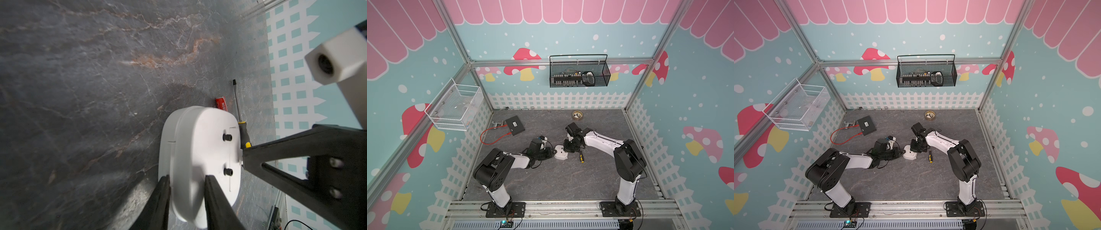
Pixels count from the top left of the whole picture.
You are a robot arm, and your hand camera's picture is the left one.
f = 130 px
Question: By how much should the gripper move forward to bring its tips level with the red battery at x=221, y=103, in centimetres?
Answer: 10.7

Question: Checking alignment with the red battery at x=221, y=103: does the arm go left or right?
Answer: right

